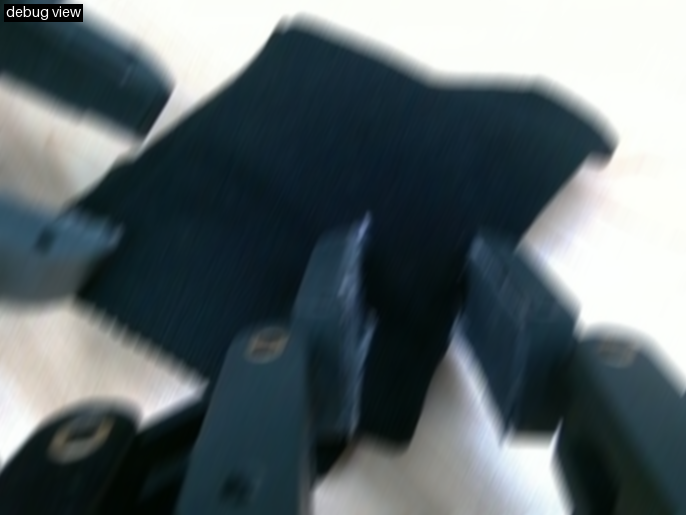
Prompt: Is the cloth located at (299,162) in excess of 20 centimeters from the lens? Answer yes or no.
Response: no

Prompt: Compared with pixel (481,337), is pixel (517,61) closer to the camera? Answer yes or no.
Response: no

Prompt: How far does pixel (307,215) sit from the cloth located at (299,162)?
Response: 1.3 centimeters

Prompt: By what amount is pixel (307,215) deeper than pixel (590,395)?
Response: 4.2 centimeters

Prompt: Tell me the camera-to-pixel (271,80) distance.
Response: 11.2 centimeters

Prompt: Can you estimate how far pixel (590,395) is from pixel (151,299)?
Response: 8.2 centimeters

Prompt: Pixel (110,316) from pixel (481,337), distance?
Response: 8.7 centimeters

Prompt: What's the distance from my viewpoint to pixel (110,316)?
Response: 11.5 centimeters

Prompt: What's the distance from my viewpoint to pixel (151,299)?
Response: 9.8 centimeters

